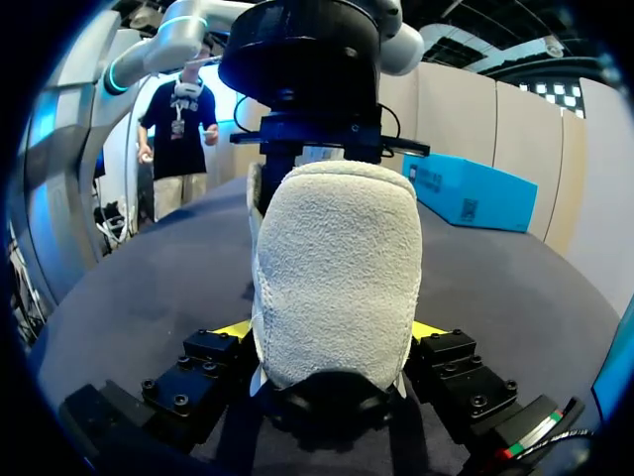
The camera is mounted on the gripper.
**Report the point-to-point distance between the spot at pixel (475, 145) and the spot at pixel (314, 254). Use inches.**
82.7 inches

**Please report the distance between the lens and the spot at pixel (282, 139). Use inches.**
4.5 inches

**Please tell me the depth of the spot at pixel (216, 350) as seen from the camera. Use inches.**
2.7 inches

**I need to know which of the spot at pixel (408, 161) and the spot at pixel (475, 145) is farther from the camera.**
the spot at pixel (475, 145)

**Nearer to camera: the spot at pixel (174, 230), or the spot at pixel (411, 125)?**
the spot at pixel (174, 230)

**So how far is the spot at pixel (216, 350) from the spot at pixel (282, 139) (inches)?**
4.7 inches

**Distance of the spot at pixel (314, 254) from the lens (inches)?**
2.7 inches

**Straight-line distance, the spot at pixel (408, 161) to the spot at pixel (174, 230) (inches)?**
26.2 inches

